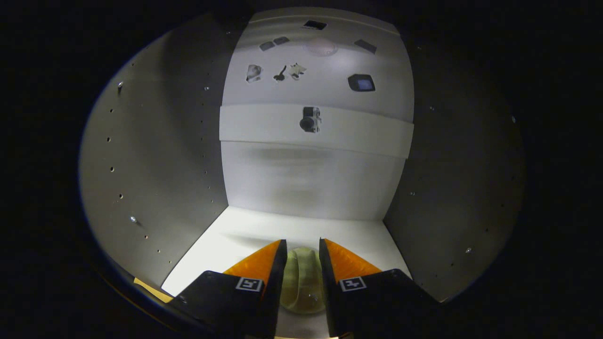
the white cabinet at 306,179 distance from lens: 263 millimeters.
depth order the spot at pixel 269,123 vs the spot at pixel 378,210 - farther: The spot at pixel 378,210.
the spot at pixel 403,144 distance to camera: 223 millimeters.
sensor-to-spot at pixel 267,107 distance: 219 millimeters.
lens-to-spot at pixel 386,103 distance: 204 millimeters.
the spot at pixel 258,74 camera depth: 199 millimeters.
